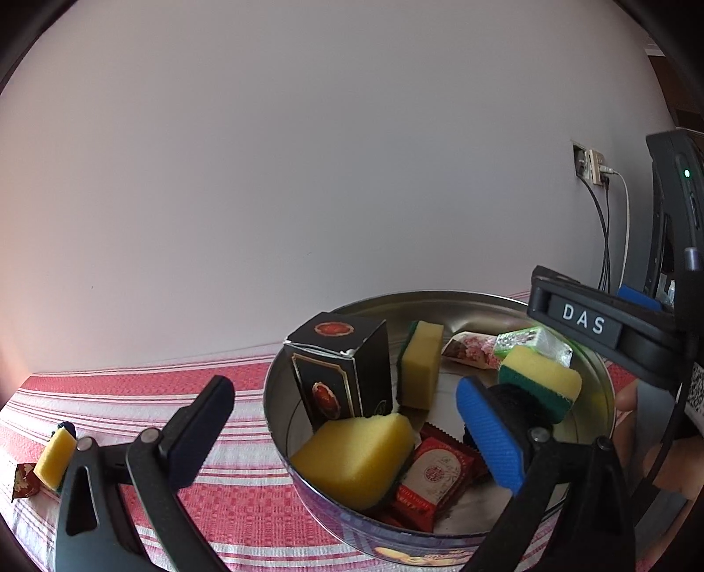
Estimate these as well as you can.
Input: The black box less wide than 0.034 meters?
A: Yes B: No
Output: B
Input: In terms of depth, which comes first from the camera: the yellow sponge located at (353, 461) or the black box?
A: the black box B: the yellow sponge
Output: B
